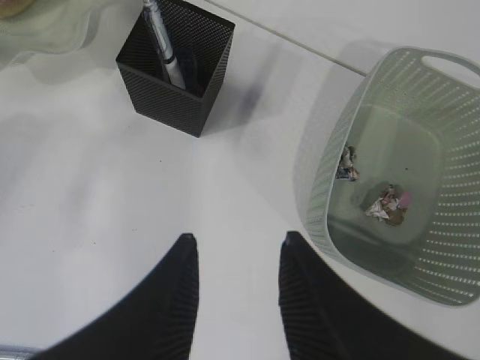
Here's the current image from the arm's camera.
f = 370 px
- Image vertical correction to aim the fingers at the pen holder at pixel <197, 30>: up
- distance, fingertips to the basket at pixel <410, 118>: 36 centimetres
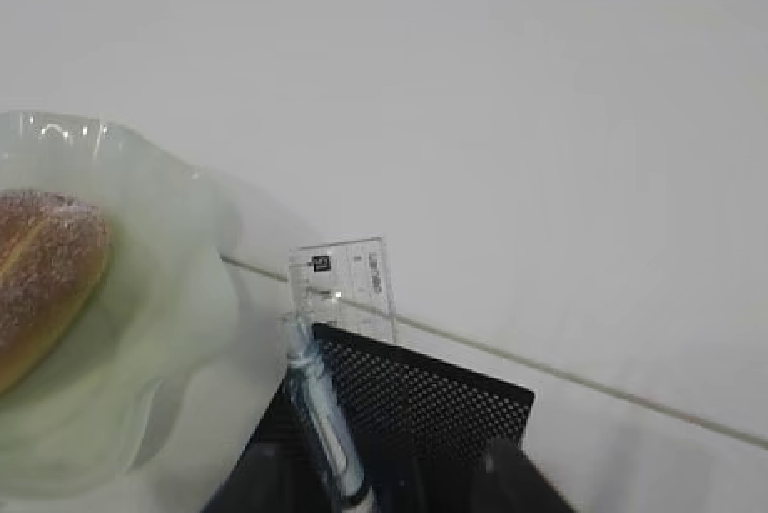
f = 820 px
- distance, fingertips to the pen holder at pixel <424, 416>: 15 centimetres
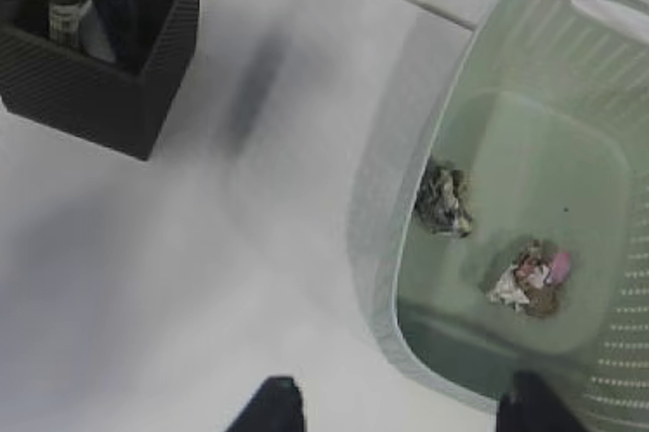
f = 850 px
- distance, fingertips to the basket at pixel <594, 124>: 40 centimetres
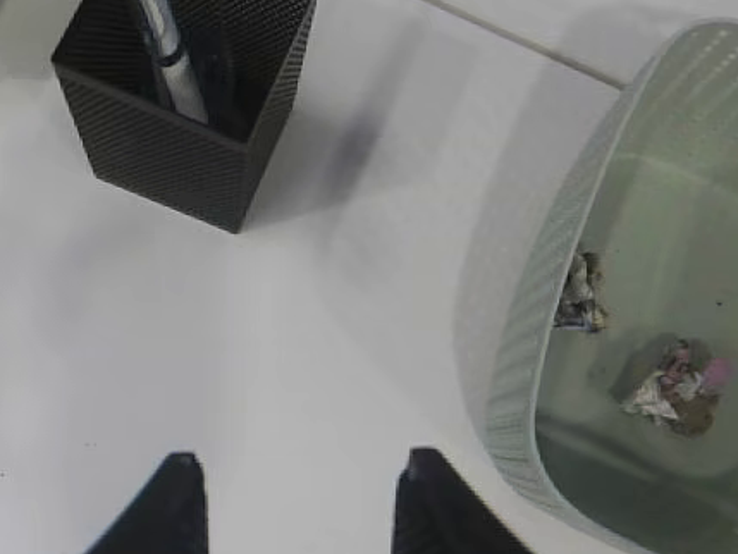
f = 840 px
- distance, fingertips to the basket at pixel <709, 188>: 36 centimetres
